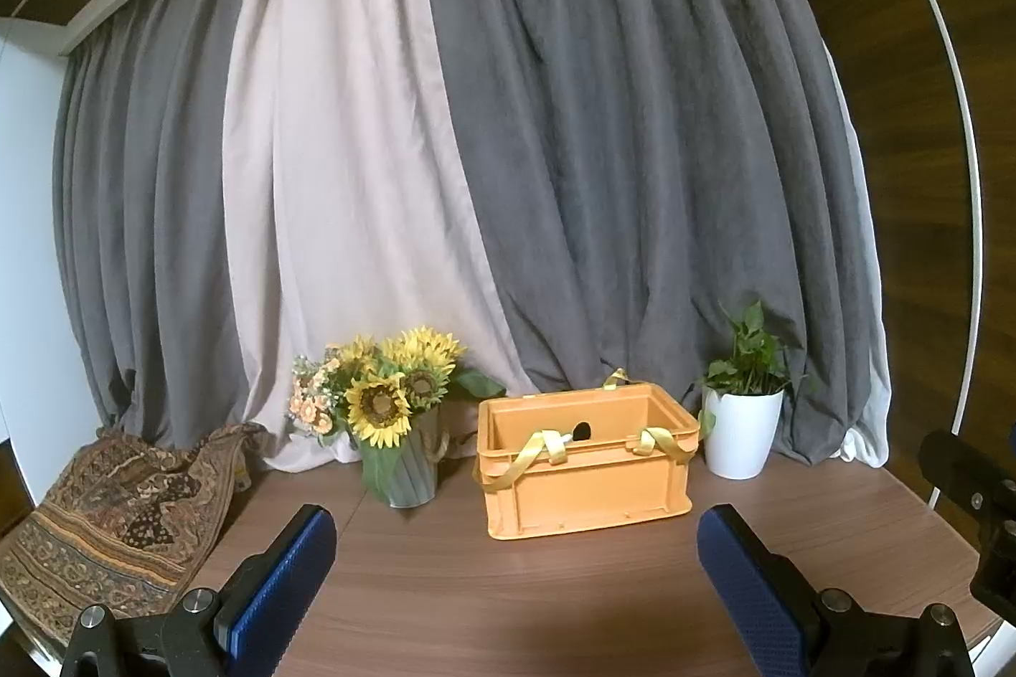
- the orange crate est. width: 12in.
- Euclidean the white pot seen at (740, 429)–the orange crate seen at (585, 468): 10in.
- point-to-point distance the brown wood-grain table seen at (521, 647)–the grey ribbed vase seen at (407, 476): 13in.
